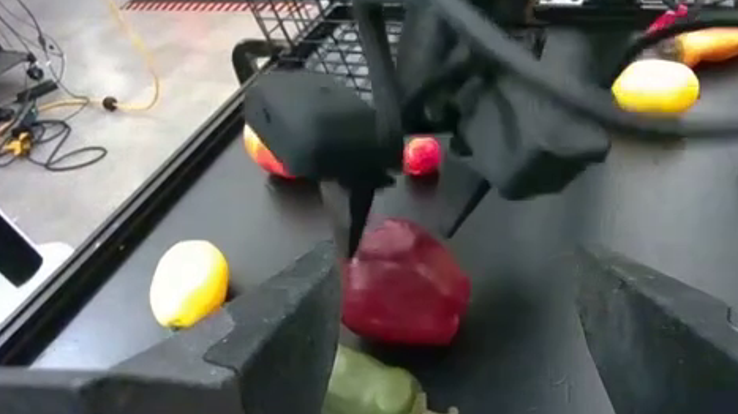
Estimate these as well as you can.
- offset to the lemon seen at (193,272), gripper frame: 16.2cm to the left, 12.7cm down, 20.8cm forward.
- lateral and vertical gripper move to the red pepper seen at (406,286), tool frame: 1.5cm to the left, 10.6cm down.
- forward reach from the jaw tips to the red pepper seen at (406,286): 15.8cm.
